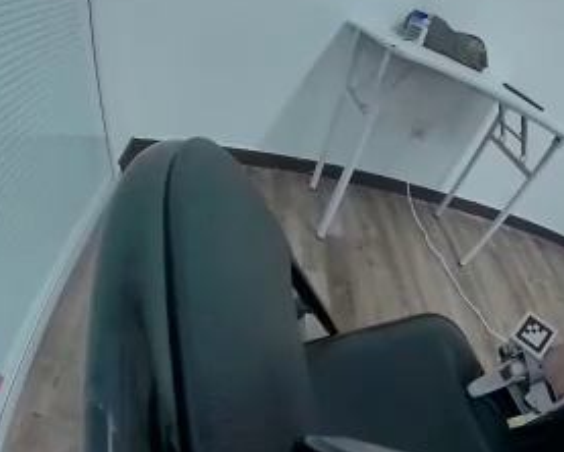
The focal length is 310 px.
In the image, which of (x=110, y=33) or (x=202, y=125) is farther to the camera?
(x=202, y=125)

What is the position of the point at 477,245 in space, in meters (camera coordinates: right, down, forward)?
(0.986, 0.064, 1.466)

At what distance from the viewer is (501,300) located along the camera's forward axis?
136.4 centimetres

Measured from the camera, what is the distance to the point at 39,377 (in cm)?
60.8

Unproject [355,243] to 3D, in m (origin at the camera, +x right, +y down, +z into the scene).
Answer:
(0.323, 0.071, 1.361)

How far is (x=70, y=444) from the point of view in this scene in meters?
0.514

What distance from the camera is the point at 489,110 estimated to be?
1466 millimetres

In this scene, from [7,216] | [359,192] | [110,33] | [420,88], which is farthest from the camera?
[359,192]

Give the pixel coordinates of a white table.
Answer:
(444,60)

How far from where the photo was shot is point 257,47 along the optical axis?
1.258 meters

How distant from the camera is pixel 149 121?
4.620 ft

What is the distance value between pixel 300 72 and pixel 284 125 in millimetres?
260

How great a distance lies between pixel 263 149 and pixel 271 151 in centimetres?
4.3

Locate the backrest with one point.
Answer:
(194,385)

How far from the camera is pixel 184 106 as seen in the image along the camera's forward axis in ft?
4.558

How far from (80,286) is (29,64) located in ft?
2.214

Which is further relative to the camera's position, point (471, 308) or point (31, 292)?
point (471, 308)

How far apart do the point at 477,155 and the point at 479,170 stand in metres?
0.150

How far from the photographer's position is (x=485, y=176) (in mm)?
1691
